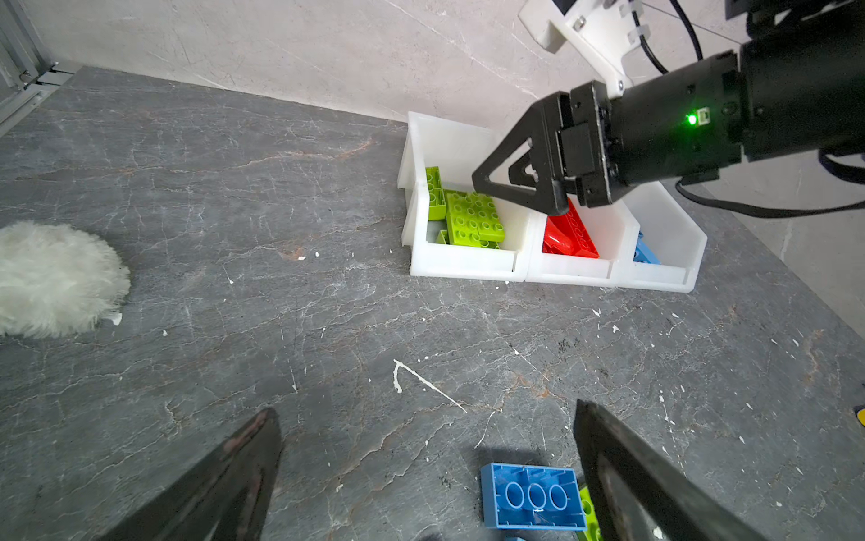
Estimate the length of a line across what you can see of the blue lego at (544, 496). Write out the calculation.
Real size ≈ 6.8 cm
Edges: (482, 495), (580, 498)
Size in pixels = sqrt((580 - 482)^2 + (498 - 495)^2) = 98 px
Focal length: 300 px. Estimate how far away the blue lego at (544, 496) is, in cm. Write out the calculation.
Distance = focal length * real size / size in pixels = 300 * 6.8 / 98 = 20.8 cm
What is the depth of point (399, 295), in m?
0.29
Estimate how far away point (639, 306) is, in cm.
37.7
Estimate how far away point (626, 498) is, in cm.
7.9
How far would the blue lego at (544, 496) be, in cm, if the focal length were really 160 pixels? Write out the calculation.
Distance = focal length * real size / size in pixels = 160 * 6.8 / 98 = 11.1 cm
